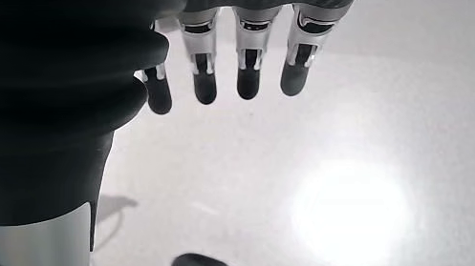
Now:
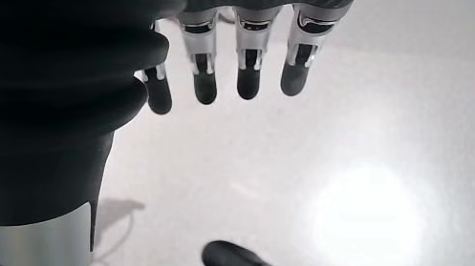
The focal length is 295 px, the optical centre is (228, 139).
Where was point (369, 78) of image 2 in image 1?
[340, 81]
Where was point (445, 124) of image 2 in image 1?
[414, 126]
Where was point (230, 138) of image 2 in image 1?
[201, 142]
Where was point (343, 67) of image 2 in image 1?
[314, 69]
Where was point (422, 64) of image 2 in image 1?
[392, 66]
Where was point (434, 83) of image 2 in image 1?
[403, 85]
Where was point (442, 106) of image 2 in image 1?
[411, 108]
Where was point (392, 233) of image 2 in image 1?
[362, 235]
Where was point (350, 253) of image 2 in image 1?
[321, 257]
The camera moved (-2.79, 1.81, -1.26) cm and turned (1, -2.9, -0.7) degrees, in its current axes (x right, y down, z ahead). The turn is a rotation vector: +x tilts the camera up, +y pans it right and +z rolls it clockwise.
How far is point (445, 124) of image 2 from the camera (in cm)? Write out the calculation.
In image 1: (414, 126)
Lens distortion: small
Corrected for the turn = (414, 126) rotated by (-1, 2.9, 0.7) degrees = (436, 133)
Disparity in x = 436 - 445 = -9 px, too small to triangulate
Estimated depth ≈ 54.9 cm
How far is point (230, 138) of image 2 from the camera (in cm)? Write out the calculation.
In image 1: (201, 142)
Lens distortion: small
Corrected for the turn = (201, 142) rotated by (-1, 2.9, 0.7) degrees = (216, 147)
Disparity in x = 216 - 230 = -14 px
Pixels from centre = 216 - 228 = -12 px
Depth = (focal length × move right - pixels from centre × move ahead) / disparity = (295 × (-2.79) - (-12) × (-1.26)) / (-14) = (-823.05 - 15.12) / (-14) = -838.17 / (-14) = 59.9 cm
